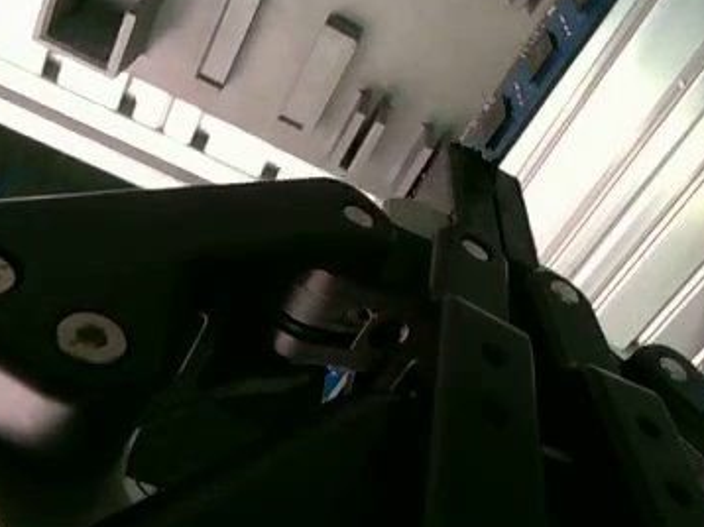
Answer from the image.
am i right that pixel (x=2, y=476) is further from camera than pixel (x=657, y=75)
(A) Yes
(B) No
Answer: B
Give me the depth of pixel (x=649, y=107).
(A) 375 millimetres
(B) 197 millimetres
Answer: A
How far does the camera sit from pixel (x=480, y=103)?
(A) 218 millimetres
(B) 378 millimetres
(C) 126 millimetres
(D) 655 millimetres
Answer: B
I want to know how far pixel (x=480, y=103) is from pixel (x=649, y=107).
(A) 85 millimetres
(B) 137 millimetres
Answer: A
